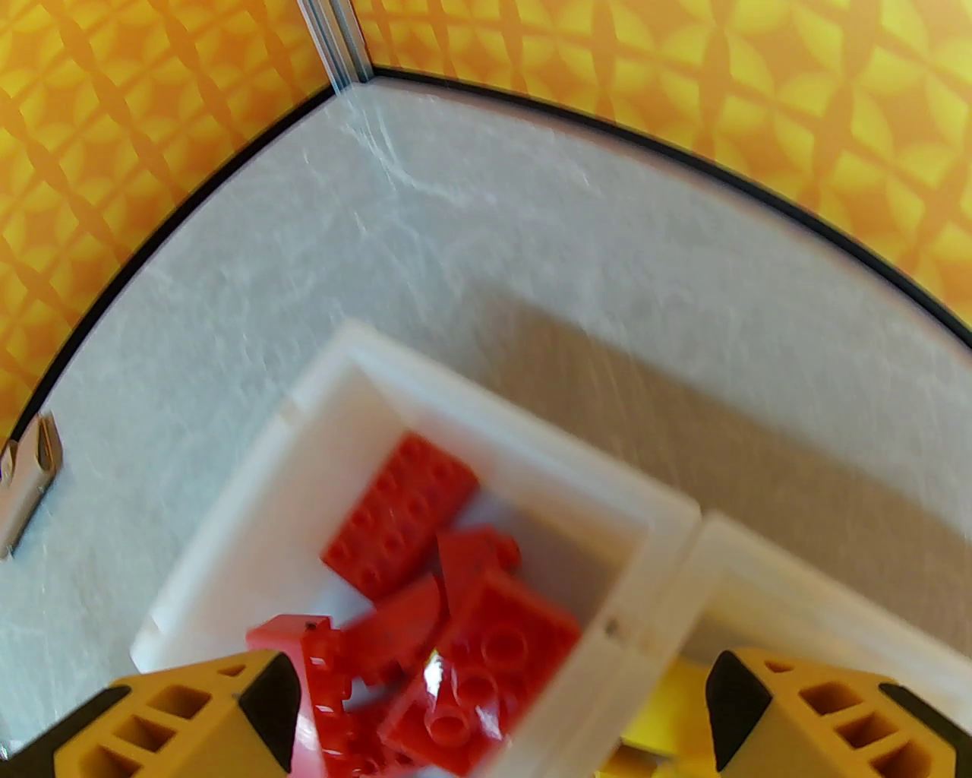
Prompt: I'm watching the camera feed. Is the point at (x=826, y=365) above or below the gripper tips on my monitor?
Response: above

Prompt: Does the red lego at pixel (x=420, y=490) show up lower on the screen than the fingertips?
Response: no

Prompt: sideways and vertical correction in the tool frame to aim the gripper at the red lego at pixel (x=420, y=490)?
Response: left 0.029 m / down 0.027 m

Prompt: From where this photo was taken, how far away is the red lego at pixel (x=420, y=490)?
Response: around 0.191 m

